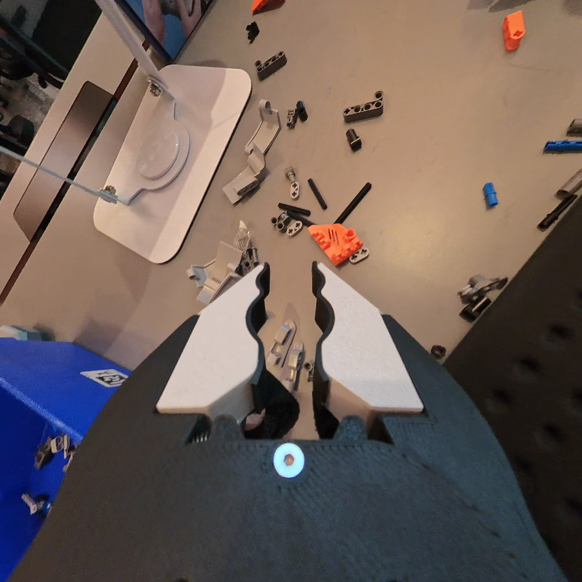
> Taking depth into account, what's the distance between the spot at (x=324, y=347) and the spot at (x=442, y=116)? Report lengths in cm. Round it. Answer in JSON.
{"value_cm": 21}
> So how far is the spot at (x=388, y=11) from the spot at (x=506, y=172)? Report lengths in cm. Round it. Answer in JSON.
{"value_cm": 18}
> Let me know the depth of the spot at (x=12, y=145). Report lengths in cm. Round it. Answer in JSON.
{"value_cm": 133}
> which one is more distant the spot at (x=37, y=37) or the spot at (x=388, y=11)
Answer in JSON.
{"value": "spot at (x=37, y=37)"}
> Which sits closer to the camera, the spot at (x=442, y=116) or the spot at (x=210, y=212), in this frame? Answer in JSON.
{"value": "spot at (x=442, y=116)"}
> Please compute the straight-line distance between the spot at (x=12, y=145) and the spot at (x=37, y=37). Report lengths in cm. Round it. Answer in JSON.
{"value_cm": 74}
